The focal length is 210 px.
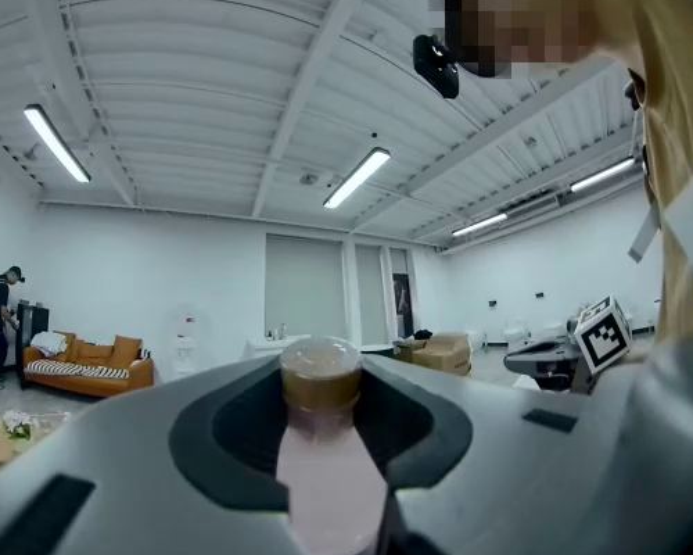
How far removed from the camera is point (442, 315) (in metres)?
5.125

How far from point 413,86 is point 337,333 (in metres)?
3.645

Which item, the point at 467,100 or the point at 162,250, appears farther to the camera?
the point at 162,250

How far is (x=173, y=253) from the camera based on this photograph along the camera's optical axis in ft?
7.912

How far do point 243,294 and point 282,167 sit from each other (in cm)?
191.6

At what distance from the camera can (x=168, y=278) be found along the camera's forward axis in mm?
2336

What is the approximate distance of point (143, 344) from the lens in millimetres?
2034

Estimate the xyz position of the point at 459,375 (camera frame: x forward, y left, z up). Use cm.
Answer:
(303.7, -177.3, -153.0)

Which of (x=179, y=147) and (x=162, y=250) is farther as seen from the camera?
(x=162, y=250)

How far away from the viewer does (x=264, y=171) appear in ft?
6.679

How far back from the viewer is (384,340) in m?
4.320

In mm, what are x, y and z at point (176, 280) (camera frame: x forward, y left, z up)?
(2399, 2379, -102)

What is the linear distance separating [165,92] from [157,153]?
877mm

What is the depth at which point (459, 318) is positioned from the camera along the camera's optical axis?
17.140 ft

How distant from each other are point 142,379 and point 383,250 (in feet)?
15.472

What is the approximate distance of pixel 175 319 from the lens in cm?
232.7

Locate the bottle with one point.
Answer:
(322, 457)

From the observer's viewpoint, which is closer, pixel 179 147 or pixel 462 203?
pixel 179 147
